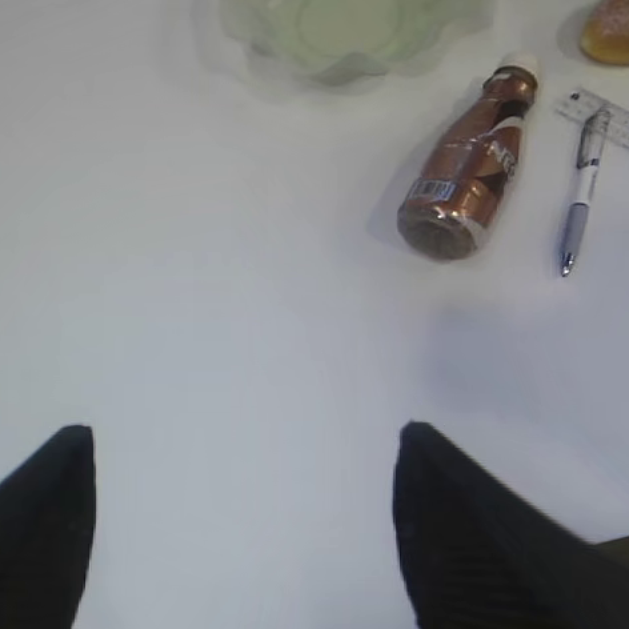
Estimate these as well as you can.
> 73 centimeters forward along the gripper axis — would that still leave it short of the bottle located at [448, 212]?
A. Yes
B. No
B
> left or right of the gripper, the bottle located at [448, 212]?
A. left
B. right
B
